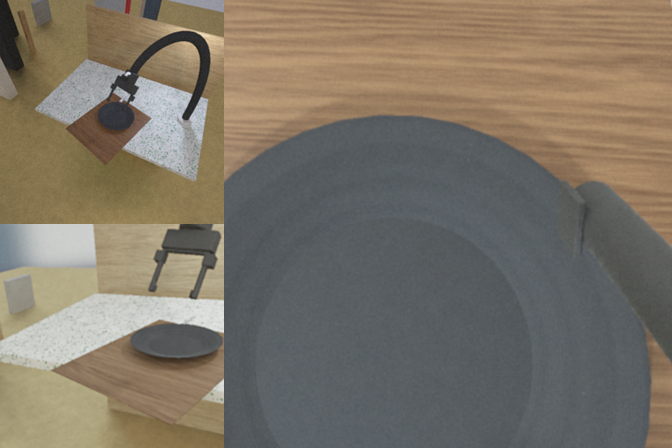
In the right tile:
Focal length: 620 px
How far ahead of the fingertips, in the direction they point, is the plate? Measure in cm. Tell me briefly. Looks like 10 cm.
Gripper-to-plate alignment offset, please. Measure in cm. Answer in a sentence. The move is 0 cm to the right and 9 cm down.
